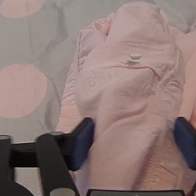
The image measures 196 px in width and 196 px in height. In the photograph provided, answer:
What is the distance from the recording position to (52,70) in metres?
0.271

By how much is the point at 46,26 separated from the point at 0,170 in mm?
263

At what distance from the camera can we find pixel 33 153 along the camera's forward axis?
95mm

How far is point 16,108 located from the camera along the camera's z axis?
0.813ft

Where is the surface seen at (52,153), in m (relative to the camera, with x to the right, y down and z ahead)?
(-0.017, 0.021, 0.088)

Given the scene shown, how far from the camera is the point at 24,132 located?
9.23 inches

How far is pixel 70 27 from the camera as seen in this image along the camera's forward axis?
306 millimetres

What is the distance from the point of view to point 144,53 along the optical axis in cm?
18.4

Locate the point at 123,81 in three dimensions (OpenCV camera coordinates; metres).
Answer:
(0.017, -0.011, 0.165)

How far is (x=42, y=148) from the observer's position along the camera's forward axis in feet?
0.304

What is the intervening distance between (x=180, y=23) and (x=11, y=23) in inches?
9.12

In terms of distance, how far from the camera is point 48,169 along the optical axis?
78mm

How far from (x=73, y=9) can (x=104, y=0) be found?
0.047 meters

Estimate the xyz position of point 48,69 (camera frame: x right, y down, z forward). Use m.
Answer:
(-0.056, -0.031, 0.272)

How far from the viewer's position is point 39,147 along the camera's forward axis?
94mm

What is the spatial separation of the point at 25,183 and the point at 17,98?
9.2cm
